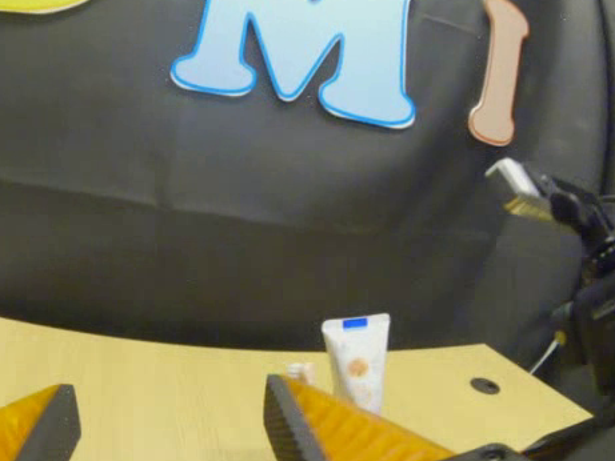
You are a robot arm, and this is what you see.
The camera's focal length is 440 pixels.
Seen from the camera, the spot at pixel <424, 16> lies at a depth of 74.6 cm.
The spot at pixel <102, 425> and the spot at pixel <362, 296> sit about 58.2 cm from each other.
The scene depth at the spot at pixel <468, 224> is 92.5 cm.
The distance from the camera to the spot at pixel <79, 392> is 40.1 cm.
